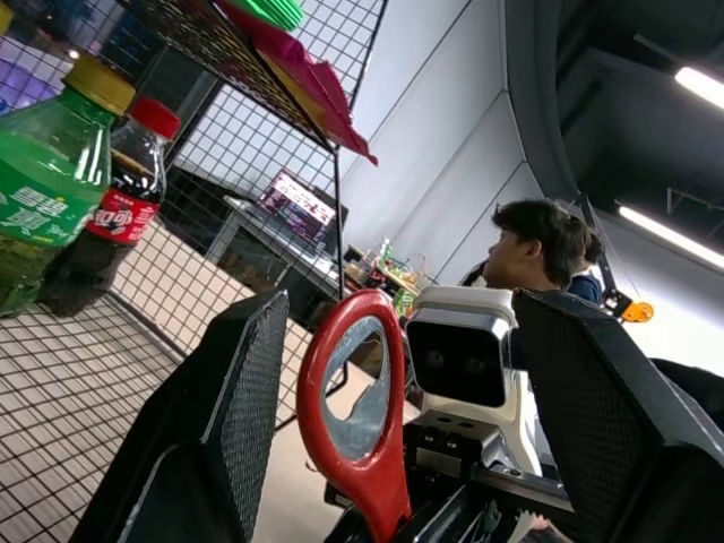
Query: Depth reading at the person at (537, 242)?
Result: roughly 101.4 cm
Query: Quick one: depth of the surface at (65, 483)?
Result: roughly 19.0 cm
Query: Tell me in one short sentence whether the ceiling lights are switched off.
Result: No, the ceiling lights are on.
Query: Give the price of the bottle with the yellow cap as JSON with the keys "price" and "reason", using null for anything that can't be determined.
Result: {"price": null, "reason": "No price for the bottle can be read in the photo."}
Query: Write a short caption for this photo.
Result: Gripper view beside wire shelving
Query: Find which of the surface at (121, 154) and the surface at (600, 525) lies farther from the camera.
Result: the surface at (121, 154)
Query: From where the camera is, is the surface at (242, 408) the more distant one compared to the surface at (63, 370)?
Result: no
